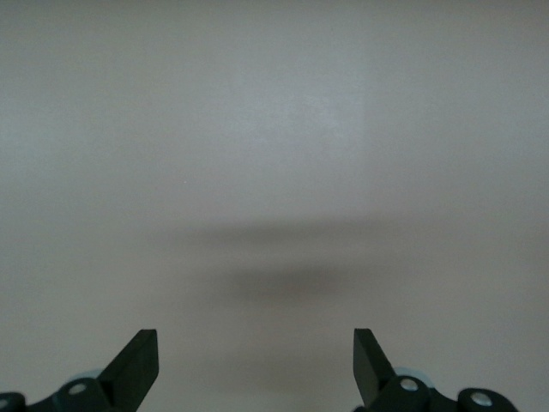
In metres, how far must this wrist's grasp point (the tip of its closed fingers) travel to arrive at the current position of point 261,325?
0.39

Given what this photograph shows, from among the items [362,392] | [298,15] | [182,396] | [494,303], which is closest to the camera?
[362,392]

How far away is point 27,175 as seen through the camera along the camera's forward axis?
1.690 feet

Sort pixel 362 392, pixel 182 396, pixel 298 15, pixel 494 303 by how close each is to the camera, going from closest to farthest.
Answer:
pixel 362 392
pixel 298 15
pixel 494 303
pixel 182 396

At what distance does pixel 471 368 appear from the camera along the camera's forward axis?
0.53 meters

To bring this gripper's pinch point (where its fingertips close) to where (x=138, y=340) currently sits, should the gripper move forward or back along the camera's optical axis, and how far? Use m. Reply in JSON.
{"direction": "back", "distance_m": 0.025}

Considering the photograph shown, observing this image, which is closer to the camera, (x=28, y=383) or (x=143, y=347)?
(x=143, y=347)

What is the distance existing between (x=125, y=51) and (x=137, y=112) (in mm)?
89

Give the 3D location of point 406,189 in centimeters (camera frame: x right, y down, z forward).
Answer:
(19.1, -3.0, 49.2)

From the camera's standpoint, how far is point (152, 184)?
1.668 feet

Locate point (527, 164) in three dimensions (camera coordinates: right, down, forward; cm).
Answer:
(36.5, -6.6, 47.9)

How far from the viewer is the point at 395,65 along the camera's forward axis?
0.47 meters

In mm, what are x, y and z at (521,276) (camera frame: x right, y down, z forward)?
(372, 102, 503)

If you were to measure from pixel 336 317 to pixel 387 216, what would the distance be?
0.578 ft

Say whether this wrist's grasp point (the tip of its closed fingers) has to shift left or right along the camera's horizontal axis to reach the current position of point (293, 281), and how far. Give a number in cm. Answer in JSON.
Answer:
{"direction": "right", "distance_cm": 3.6}

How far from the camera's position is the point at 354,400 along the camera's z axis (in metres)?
0.54

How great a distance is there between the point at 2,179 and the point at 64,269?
16.9cm

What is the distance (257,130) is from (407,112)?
0.22 m

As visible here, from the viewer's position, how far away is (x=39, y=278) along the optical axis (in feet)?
1.77

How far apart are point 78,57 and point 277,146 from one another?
0.32 m

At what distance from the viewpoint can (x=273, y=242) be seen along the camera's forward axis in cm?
51.2

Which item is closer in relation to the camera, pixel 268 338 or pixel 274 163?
pixel 274 163

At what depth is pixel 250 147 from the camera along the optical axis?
49.4cm

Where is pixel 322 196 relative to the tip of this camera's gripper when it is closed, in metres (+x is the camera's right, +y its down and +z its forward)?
(0.078, -0.081, 0.335)

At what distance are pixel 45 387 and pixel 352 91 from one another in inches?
27.46

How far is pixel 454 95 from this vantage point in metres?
0.47

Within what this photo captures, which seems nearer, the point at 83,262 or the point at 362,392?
the point at 362,392
